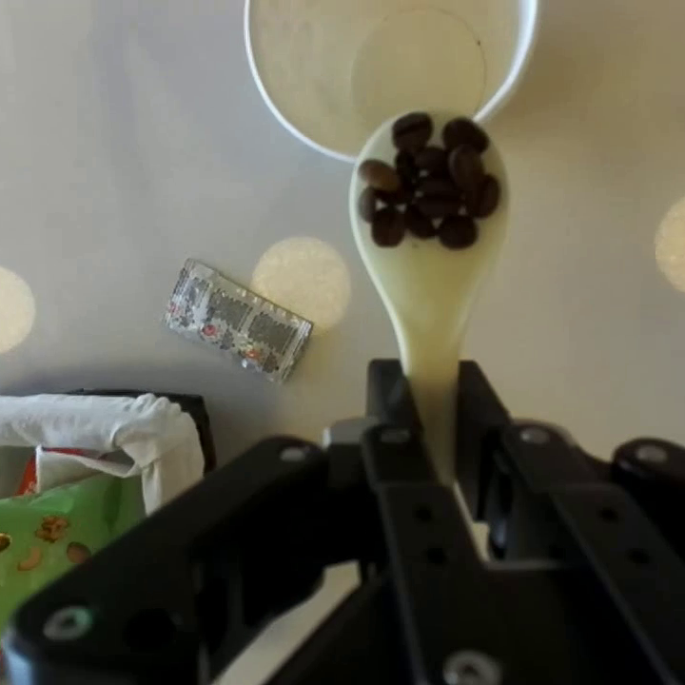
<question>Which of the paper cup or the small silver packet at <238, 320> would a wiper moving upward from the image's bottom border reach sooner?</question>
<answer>the small silver packet</answer>
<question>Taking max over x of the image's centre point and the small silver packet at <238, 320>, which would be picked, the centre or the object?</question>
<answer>the centre</answer>
